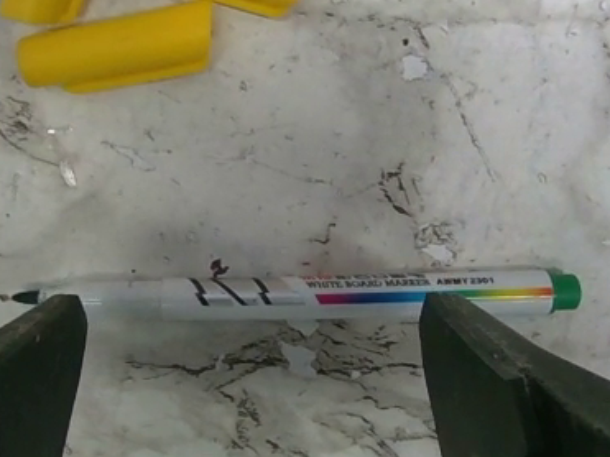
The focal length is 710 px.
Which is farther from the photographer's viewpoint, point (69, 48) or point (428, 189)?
point (428, 189)

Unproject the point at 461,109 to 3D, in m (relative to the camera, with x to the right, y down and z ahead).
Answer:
(0.036, -0.027, 0.164)

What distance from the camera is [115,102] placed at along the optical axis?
0.523ft

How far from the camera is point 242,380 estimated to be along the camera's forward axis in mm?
184

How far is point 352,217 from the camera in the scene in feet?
0.562

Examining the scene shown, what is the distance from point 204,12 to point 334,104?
0.036 metres

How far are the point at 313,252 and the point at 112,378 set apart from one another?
0.062 m

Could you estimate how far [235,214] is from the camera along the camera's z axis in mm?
169

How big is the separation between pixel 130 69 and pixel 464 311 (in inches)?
3.32

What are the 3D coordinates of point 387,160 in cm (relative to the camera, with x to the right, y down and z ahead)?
(1.9, -1.6, 16.7)

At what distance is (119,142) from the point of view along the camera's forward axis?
0.162m

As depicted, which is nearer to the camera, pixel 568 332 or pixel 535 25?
pixel 535 25

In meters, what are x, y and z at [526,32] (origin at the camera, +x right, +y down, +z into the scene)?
(0.049, -0.044, 0.159)

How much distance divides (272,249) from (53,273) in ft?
0.176

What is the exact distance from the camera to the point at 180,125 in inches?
6.37

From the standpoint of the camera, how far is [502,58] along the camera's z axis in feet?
0.528

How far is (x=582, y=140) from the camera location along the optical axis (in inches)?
6.62

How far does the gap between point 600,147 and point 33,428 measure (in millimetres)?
136

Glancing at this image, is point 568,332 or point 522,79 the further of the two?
point 568,332

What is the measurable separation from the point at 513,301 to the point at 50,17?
121 mm

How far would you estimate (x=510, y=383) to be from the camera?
0.096 m
